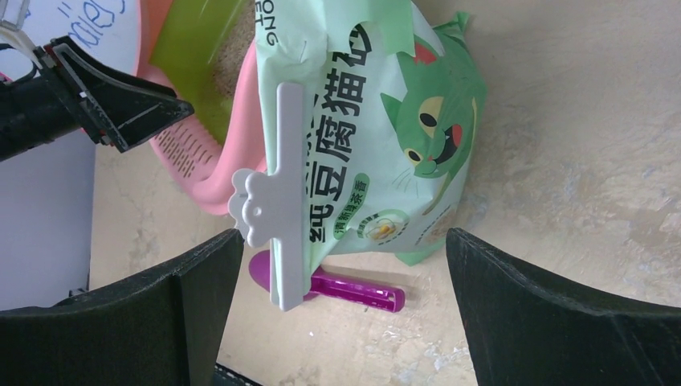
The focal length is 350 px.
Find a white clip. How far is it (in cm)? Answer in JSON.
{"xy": [268, 199], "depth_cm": 21.2}
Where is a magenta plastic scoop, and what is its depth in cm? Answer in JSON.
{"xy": [374, 295], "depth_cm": 37.5}
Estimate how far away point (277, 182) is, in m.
0.21
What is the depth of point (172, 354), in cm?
9.1
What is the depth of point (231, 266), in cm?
13.6
